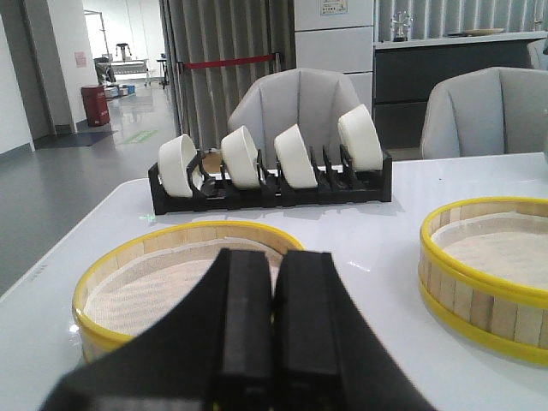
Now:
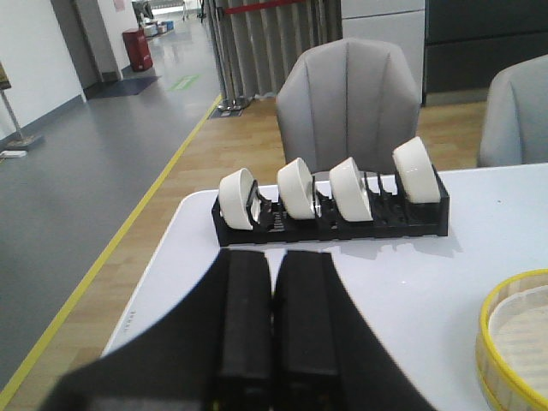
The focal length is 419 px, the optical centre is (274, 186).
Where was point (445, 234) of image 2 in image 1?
[389, 199]
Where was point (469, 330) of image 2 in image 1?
[413, 264]
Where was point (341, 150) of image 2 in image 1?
hidden
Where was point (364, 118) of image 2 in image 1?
[314, 142]
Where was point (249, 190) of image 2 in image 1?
[191, 158]
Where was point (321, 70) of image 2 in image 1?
[274, 95]
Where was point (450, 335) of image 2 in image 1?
[394, 268]
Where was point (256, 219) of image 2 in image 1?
[197, 187]
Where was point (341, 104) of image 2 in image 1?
hidden
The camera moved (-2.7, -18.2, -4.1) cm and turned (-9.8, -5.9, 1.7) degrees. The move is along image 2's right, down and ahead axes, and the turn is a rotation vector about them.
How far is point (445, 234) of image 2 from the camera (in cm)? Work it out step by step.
Match in image 1: (389, 199)
Lens distortion: small
Without the rotation = (389, 199) rotated by (9.8, 5.9, -1.7) degrees = (438, 122)
Parallax in y = 122 - 234 = -112 px
Pixels from centre = 122 - 186 = -64 px
Depth = (focal length * move down - pixels from centre * move ahead) / parallax = (419 * (-18.2) - (-64) * (-4.1)) / (-112) = (-7625.8 - 262.4) / (-112) = -7888.2 / (-112) = 70.4 cm
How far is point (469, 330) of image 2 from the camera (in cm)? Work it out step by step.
Match in image 1: (413, 264)
Lens distortion: small
Without the rotation = (413, 264) rotated by (9.8, 5.9, -1.7) degrees = (461, 188)
Parallax in y = 188 - 330 = -142 px
Pixels from centre = 188 - 186 = 2 px
Depth = (focal length * move down - pixels from centre * move ahead) / parallax = (419 * (-18.2) - 2 * (-4.1)) / (-142) = (-7625.8 - (-8.2)) / (-142) = -7617.6 / (-142) = 53.6 cm
